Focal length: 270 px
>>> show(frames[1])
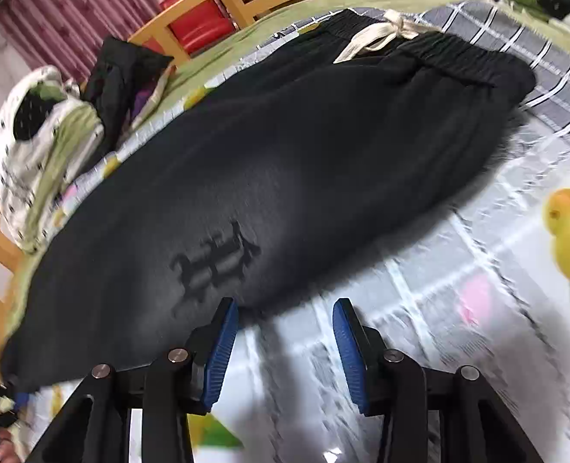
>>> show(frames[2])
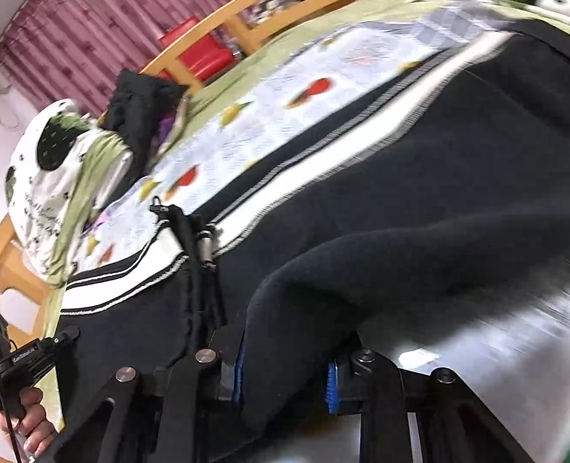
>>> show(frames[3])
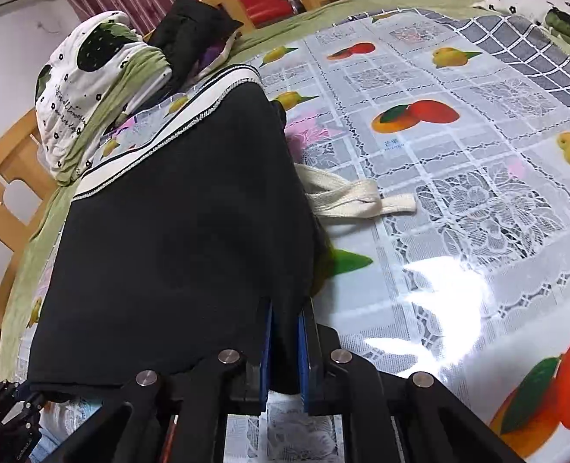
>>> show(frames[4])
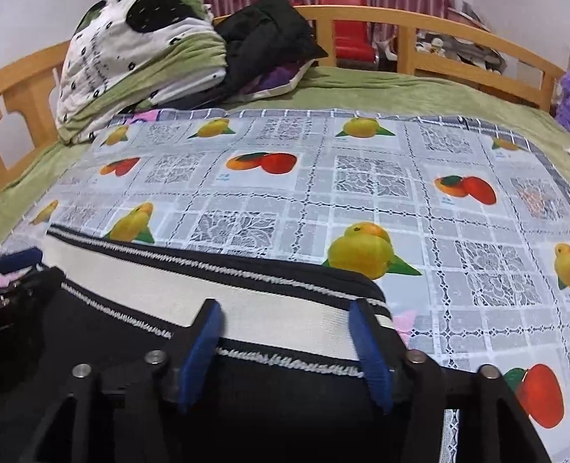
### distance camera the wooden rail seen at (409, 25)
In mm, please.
601 mm

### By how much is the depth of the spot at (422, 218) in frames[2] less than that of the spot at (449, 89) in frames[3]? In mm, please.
78 mm

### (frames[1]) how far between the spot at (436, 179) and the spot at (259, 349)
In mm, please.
128 mm

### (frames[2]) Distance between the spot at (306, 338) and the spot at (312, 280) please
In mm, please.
20 mm

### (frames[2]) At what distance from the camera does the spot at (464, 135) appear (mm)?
140 mm

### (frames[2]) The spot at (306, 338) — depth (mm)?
85 mm

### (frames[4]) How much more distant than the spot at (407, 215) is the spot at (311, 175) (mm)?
52 mm

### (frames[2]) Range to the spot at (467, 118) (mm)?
142 mm

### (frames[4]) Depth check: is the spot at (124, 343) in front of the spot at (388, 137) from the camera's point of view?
Yes

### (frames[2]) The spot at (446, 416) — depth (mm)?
49 mm

